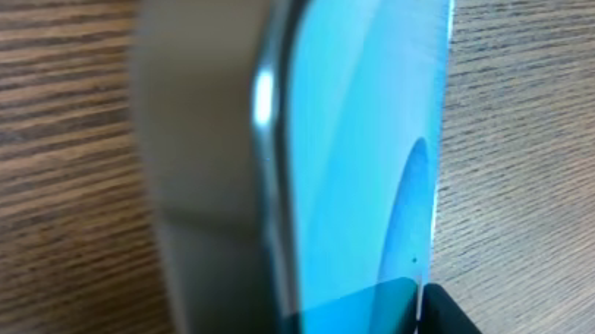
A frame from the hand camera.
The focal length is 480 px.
Q1. Looking through the gripper camera, what's the vertical distance between the gripper's aim line and the phone at pixel (x=342, y=6) in millimeters?
A1. Up 60 millimeters

Q2. What side-to-side motion aligns the claw with the phone at pixel (x=342, y=6) in millimeters?
A2. Left 2 millimeters

